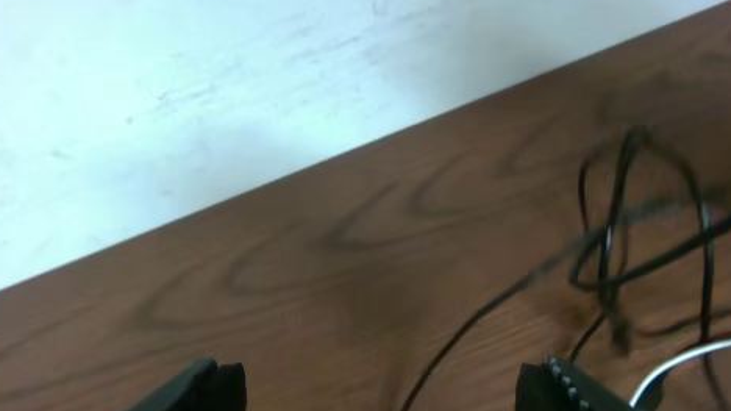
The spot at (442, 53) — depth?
Roughly 20.7 inches.
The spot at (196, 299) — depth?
Roughly 19.7 inches.
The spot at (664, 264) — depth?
Roughly 17.8 inches.
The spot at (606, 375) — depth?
Roughly 16.0 inches.
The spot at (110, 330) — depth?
Roughly 19.4 inches.
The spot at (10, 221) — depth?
Roughly 18.9 inches.
